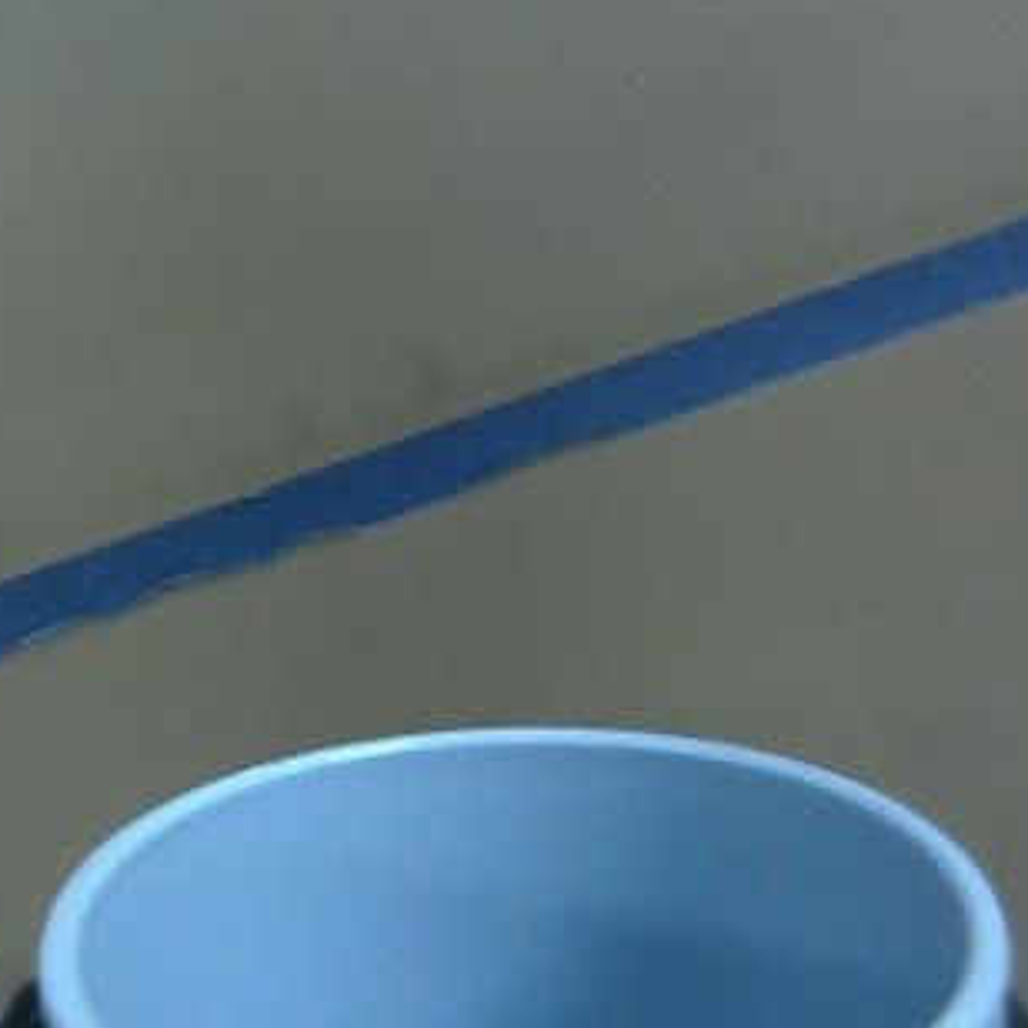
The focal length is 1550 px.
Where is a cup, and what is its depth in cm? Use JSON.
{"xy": [478, 999], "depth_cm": 15.8}
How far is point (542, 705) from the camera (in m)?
0.216
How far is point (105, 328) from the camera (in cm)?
20.7
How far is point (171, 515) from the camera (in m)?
0.209
